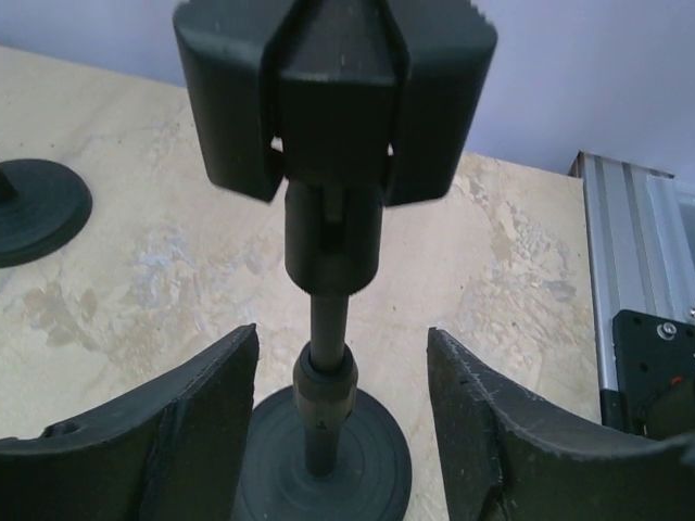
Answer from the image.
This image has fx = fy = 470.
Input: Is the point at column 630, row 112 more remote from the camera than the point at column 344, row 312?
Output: Yep.
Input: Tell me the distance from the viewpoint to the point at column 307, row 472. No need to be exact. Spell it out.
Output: Twenty-six centimetres.
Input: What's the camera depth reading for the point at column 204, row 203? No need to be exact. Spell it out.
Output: Forty-one centimetres.
